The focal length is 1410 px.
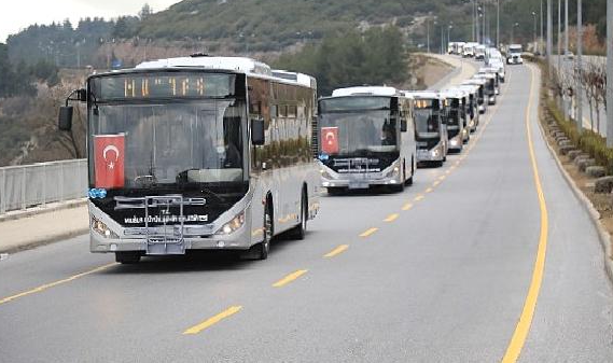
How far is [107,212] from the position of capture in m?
20.3

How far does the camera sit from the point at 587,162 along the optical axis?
46.4 m

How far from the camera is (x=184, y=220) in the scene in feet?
66.4

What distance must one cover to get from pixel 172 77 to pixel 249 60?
221cm

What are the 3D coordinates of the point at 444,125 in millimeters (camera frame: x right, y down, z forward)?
(6363, -2585, 64969)

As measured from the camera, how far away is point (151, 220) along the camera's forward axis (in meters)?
20.3

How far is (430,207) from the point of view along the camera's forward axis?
34.7 meters

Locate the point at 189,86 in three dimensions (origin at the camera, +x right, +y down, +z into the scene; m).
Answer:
(-1.71, -1.38, 20.53)

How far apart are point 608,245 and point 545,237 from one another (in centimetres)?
326

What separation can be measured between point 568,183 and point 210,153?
24888mm

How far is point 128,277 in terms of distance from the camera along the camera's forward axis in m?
19.9

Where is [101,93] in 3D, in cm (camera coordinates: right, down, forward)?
(-299, -129, 2054)

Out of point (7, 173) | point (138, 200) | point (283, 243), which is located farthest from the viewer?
point (7, 173)

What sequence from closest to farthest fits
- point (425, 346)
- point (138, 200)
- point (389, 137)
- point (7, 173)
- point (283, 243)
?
1. point (425, 346)
2. point (138, 200)
3. point (283, 243)
4. point (7, 173)
5. point (389, 137)

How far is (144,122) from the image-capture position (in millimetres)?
20464

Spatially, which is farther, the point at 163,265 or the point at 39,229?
the point at 39,229

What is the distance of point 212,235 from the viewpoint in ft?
66.4

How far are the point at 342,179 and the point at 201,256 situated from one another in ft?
61.0

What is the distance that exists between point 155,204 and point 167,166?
0.57 meters

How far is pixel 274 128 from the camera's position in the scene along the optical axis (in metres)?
23.3

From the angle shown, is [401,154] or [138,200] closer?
[138,200]

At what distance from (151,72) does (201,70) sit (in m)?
0.75

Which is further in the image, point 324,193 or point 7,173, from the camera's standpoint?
point 324,193
